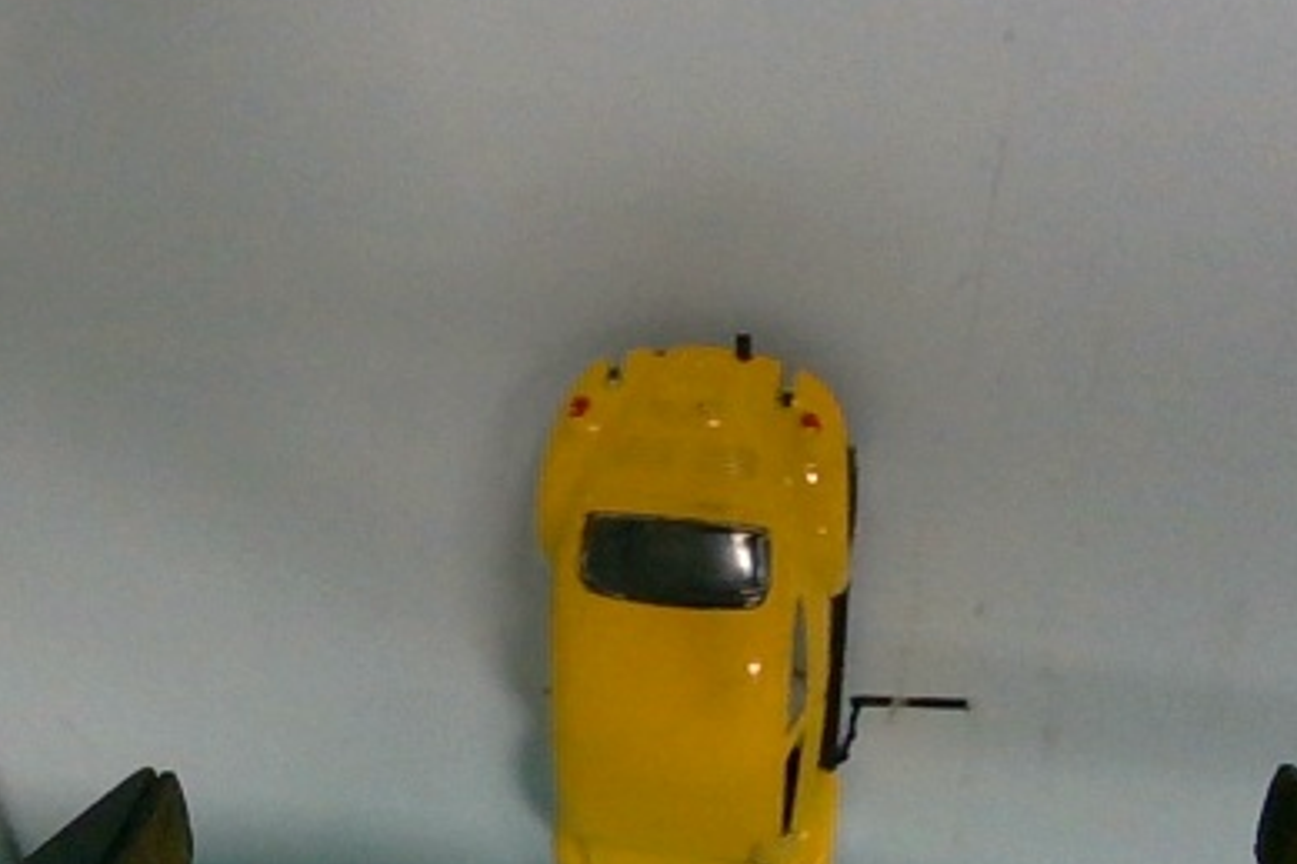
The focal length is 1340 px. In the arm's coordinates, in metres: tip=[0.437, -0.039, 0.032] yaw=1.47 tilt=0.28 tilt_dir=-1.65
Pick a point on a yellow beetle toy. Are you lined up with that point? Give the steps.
Yellow beetle toy: at (691, 648)
Spot straight below the gripper: (854, 285)
Error right in the picture ~ -0.013 m
Error up in the picture ~ -0.040 m
Picture right, in the arm's axes = (cos(yaw), sin(yaw)) = (cos(1.47), sin(1.47)) = (0.101, 0.995)
Picture up, in the arm's axes = (-sin(yaw), cos(yaw)) = (-0.995, 0.101)
Move = error right * picture right + error up * picture up = -0.013 * (0.101, 0.995) + (-0.040) * (-0.995, 0.101) = (0.038, -0.017) m
Target = tip + move = (0.437, -0.039) + (0.038, -0.017) = (0.475, -0.056) m
Length of the move = sqrt(0.038**2 + (-0.017)**2) = 0.042 m
Lined up (within 0.02 m)? 0.042 >= 0.02, so no
